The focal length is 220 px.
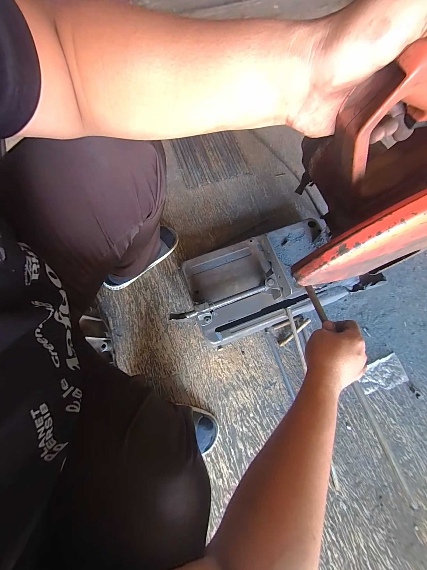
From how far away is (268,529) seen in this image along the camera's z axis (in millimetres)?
196

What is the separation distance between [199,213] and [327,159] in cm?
46.3

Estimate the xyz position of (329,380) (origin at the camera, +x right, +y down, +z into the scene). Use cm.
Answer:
(14.7, 12.2, 27.8)

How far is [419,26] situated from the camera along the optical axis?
12.7 centimetres

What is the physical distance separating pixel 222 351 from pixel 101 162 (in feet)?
1.729

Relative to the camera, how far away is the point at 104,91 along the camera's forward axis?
19.9 centimetres

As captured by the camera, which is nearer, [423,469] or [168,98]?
[168,98]

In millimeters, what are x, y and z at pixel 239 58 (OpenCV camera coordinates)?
(19, -166, 160)

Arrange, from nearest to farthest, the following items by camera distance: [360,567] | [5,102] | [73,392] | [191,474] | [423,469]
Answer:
1. [5,102]
2. [191,474]
3. [73,392]
4. [360,567]
5. [423,469]

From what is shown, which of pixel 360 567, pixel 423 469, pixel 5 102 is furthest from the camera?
pixel 423 469

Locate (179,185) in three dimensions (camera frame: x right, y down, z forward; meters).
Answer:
(-0.122, -0.356, 0.782)

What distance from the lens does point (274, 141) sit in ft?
2.726

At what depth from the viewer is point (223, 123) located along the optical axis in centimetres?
20.3

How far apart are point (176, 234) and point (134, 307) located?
0.270 metres

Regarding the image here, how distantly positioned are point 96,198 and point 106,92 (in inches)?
5.12

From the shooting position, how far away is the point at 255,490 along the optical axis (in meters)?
0.235

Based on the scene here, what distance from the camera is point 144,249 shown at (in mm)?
531

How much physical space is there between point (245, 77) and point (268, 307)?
504mm

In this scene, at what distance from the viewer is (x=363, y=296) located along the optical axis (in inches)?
26.51

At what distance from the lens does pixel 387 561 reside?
49.8cm

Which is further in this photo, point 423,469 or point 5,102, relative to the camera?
point 423,469

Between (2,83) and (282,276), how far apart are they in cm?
54.7

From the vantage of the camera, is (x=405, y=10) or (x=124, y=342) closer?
(x=405, y=10)
